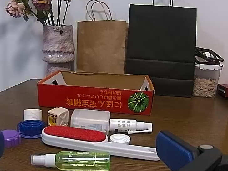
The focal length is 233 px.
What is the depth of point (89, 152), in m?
0.36
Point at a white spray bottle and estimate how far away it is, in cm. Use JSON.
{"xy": [127, 125], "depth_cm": 50.0}
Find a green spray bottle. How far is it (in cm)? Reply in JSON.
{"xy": [77, 161], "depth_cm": 35.1}
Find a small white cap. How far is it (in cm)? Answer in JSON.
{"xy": [119, 139], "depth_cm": 44.4}
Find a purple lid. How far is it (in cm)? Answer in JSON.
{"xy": [11, 138], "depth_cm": 43.2}
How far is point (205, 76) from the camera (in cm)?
76.9
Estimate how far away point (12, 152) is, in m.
0.41
